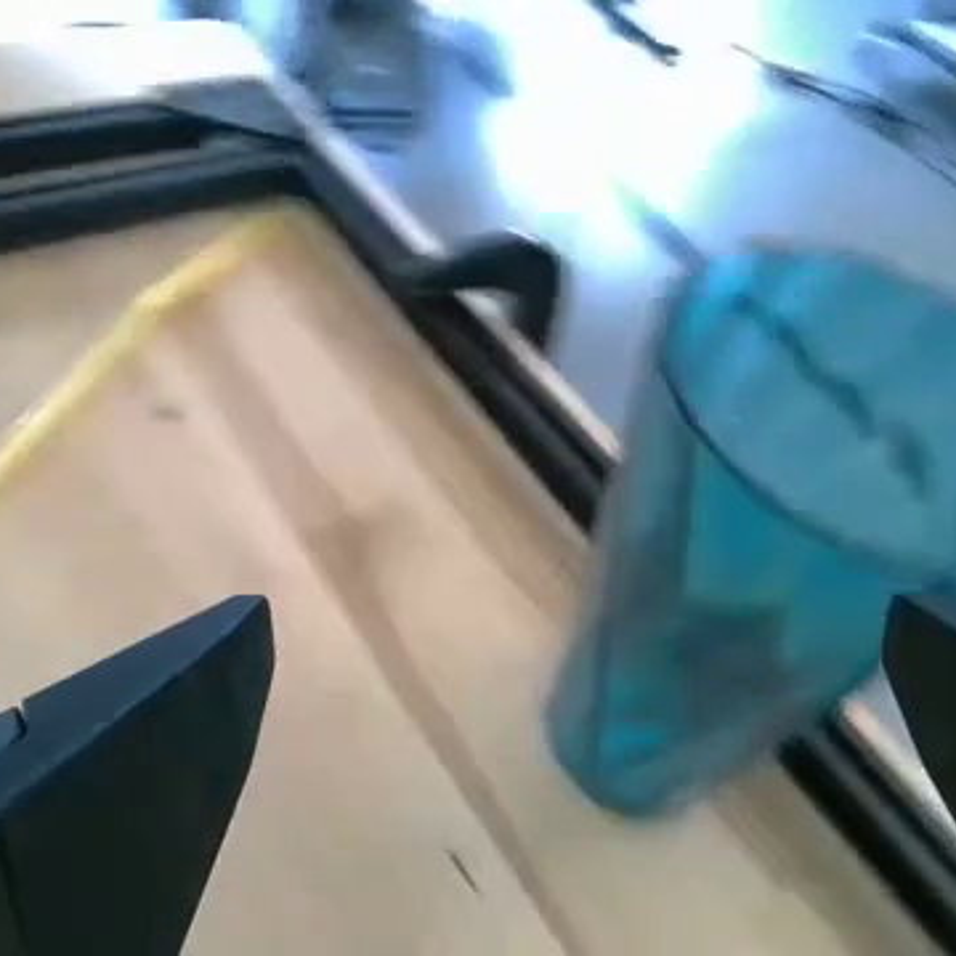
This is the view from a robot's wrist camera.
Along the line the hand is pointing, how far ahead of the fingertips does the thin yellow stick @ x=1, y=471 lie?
184 millimeters
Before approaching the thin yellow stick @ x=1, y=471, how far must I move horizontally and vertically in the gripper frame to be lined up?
190 millimeters left / 46 millimeters down
